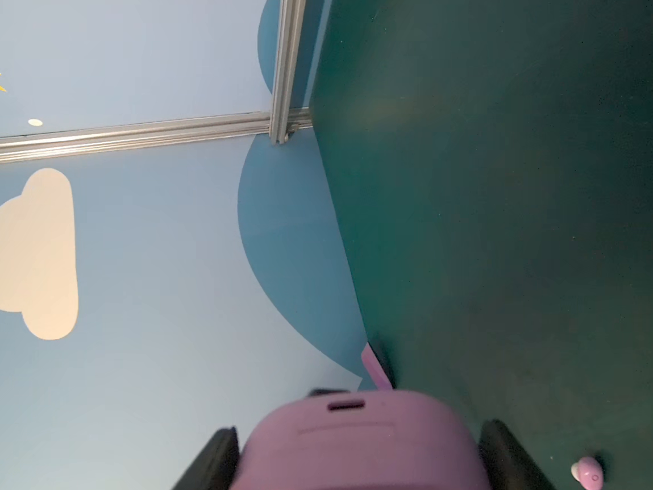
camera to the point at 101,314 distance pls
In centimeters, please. 72.5 centimeters.
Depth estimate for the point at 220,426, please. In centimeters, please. 72.6 centimeters.
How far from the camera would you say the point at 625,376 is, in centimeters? 24.2 centimeters.
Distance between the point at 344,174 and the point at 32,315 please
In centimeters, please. 59.7 centimeters.
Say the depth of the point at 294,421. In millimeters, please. 87 millimeters.
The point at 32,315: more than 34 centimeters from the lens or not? Yes.
